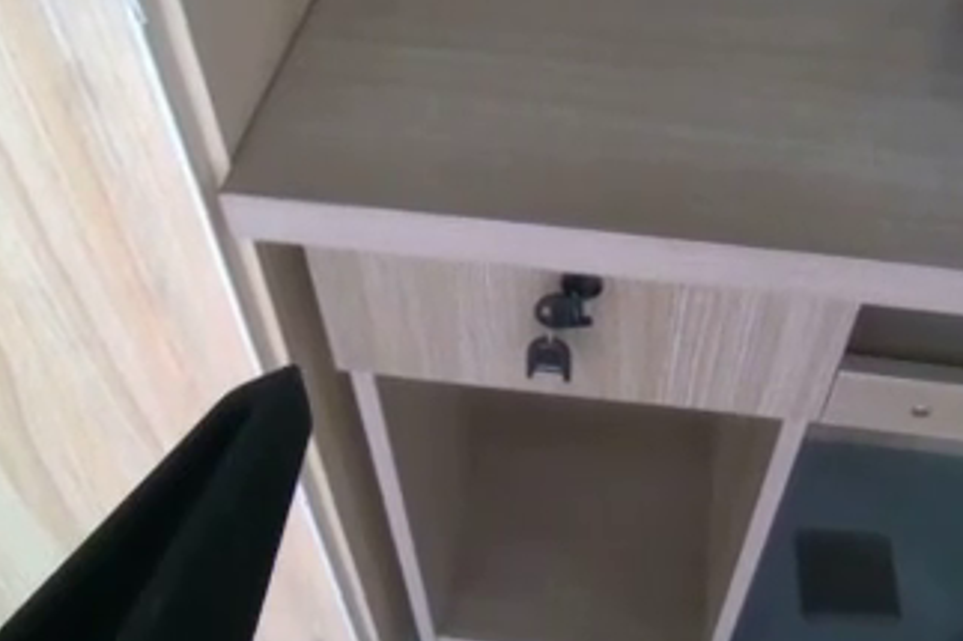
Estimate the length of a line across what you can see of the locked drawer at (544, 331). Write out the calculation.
Real size ≈ 27.5 cm
Edges: (323, 310), (837, 361)
Size in the image = √((837 − 323)² + (361 − 310)²) = 517 px
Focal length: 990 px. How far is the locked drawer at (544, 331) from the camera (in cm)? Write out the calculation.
Distance from the camera = focal length × real size / size in the image = 990 × 27.5 / 517 = 52.7 cm
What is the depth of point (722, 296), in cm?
48.9
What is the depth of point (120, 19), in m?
0.384
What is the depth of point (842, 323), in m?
0.501
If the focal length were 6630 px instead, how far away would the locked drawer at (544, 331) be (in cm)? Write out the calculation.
Distance from the camera = focal length × real size / size in the image = 6630 × 27.5 / 517 = 352.7 cm
